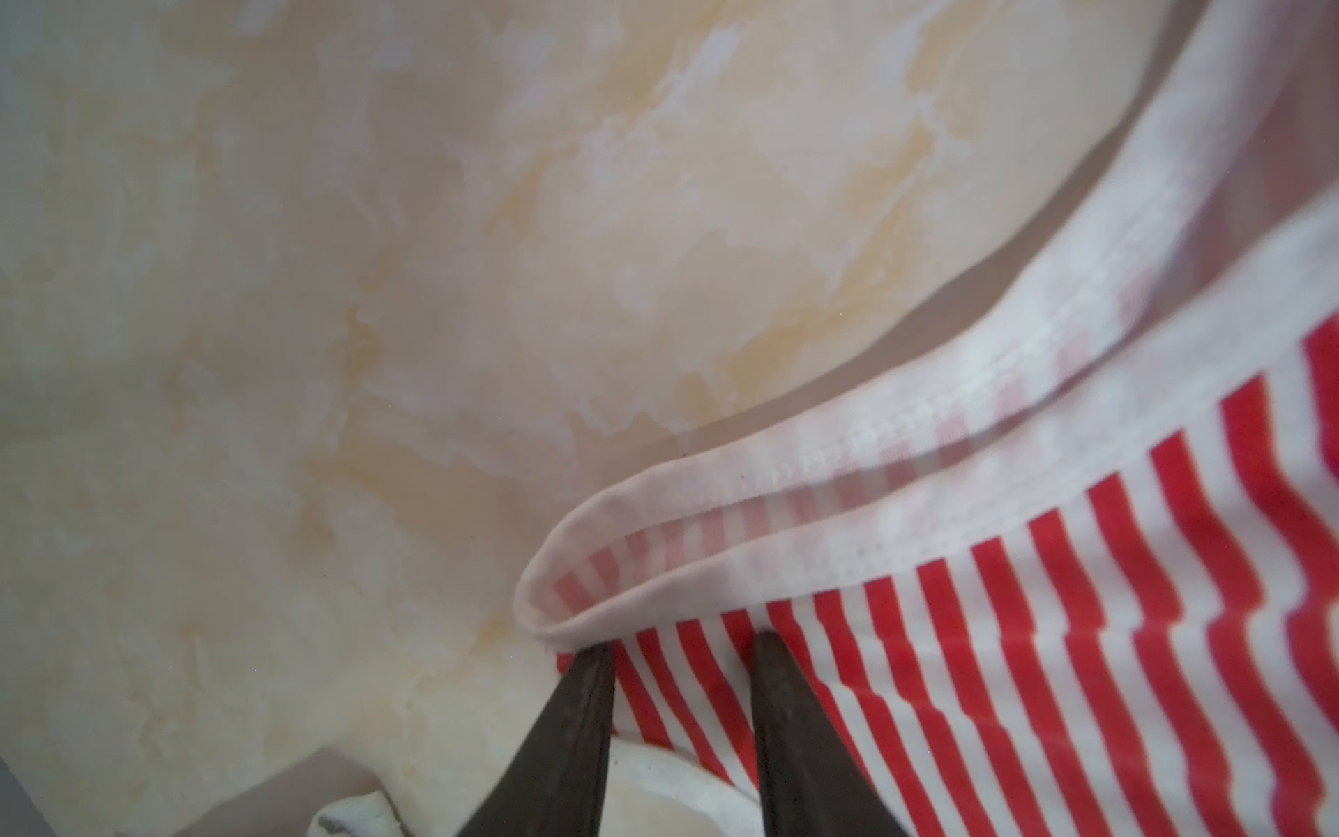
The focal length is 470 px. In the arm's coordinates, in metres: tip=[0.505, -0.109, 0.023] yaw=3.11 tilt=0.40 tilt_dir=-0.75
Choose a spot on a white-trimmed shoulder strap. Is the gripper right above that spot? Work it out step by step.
White-trimmed shoulder strap: pixel (724, 579)
Spot straight below the gripper: (671, 671)
Gap right in the image ~ 0.010 m
Gap up in the image ~ 0.022 m
Image right, in the arm's axes = (cos(yaw), sin(yaw)) = (cos(3.11), sin(3.11)) = (-1.000, 0.032)
Image up, in the arm's axes = (-sin(yaw), cos(yaw)) = (-0.032, -1.000)
Move = gap right * image right + gap up * image up = 0.010 * (-1.000, 0.032) + 0.022 * (-0.032, -1.000) = (-0.011, -0.022) m
Target = tip + move = (0.505, -0.109) + (-0.011, -0.022) = (0.494, -0.131) m
Distance to move = sqrt((-0.011)**2 + (-0.022)**2) = 0.025 m
Lined up (within 0.02 m)? 0.025 >= 0.02, so no
